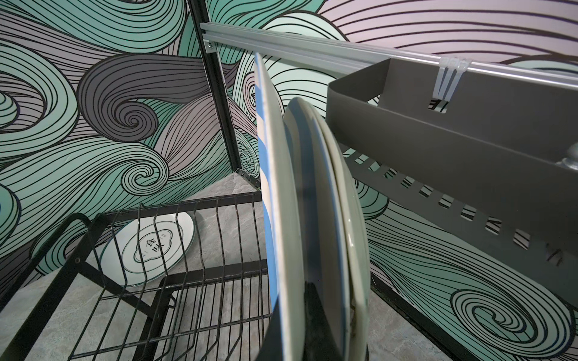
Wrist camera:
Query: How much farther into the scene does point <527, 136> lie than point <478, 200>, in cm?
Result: About 6.0 cm.
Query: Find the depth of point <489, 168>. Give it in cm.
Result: I'd estimate 10.2 cm.
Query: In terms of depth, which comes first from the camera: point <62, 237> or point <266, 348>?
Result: I'd say point <266, 348>.
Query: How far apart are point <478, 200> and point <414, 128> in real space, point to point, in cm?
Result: Approximately 5.0 cm.
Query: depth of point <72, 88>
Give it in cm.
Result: About 40.2 cm.
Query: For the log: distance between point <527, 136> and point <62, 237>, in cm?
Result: I get 84.0 cm.
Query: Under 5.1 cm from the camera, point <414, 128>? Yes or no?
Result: no
